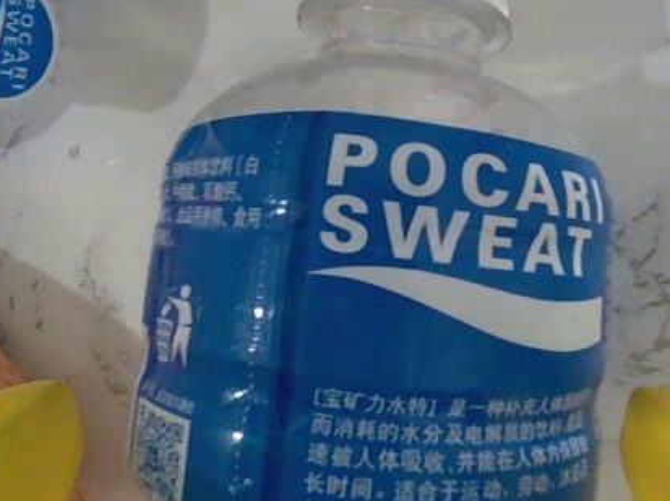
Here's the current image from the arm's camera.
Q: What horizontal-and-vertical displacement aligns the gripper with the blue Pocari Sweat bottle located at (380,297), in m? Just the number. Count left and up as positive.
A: [-0.003, 0.034]
